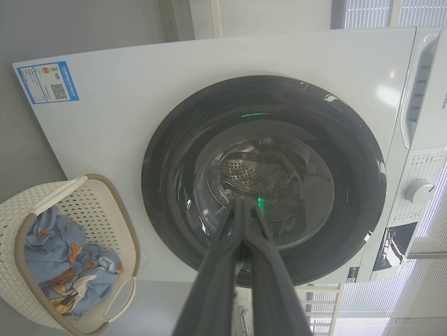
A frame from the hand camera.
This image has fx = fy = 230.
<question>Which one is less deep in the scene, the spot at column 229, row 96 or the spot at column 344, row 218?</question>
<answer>spot at column 229, row 96</answer>
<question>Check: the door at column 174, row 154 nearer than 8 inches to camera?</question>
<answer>no</answer>
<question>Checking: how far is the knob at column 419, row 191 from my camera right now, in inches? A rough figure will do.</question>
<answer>16</answer>
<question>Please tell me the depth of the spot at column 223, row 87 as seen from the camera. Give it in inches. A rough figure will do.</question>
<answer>15</answer>
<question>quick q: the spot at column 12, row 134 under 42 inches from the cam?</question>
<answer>yes</answer>
